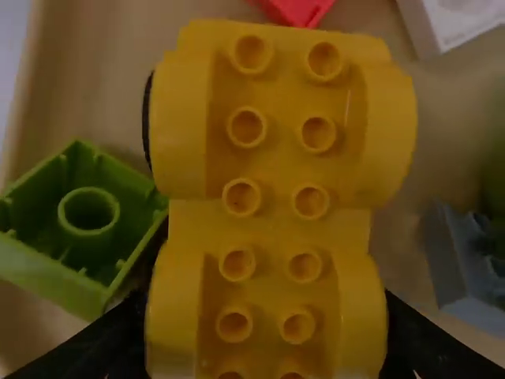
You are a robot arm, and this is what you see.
Q: When the grey block at (x=461, y=268) is moved to the green block at (x=48, y=276), does it go right or left in the photo?
A: Left
Q: Express, in the camera's frame, the shift needed to bring the yellow block at (x=275, y=170) to the location of the green block at (x=48, y=276): left/right, up/down, forward/back. A rough figure will do.
A: Left: 0.05 metres; down: 0.03 metres; forward: 0.01 metres
